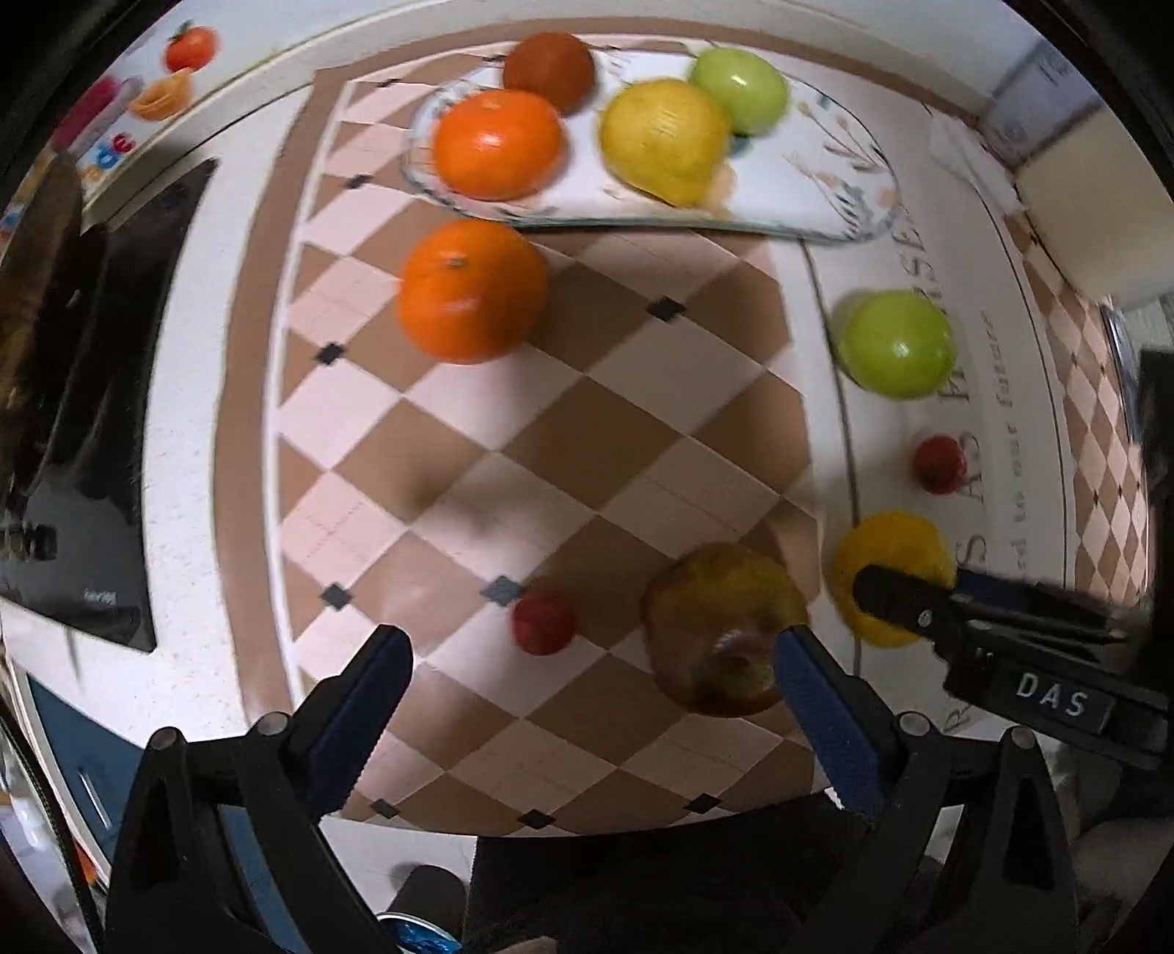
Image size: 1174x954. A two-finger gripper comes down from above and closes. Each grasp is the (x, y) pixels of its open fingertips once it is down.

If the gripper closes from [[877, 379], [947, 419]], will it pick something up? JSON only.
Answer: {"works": false, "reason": "misses"}

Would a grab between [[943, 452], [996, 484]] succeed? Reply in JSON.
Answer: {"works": false, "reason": "finger_hits_object"}

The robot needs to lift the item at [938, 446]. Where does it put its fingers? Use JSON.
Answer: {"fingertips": [[922, 418], [936, 514]]}

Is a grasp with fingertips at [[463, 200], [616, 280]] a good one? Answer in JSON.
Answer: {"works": false, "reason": "slips"}

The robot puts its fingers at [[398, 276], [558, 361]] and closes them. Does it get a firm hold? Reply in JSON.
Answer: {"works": true}

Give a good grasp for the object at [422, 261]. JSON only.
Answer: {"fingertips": [[393, 352], [566, 263]]}

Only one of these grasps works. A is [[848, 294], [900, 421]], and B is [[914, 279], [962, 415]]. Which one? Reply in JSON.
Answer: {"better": "A", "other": "misses"}

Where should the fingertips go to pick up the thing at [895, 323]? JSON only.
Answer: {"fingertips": [[845, 287], [919, 423]]}

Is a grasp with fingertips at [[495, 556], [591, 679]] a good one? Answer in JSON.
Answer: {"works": true}

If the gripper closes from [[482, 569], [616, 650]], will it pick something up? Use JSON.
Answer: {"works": true}

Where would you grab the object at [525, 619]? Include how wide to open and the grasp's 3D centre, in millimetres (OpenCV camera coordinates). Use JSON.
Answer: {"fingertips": [[492, 598], [597, 641]], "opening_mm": 47, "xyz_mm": [-19, 51, 181]}

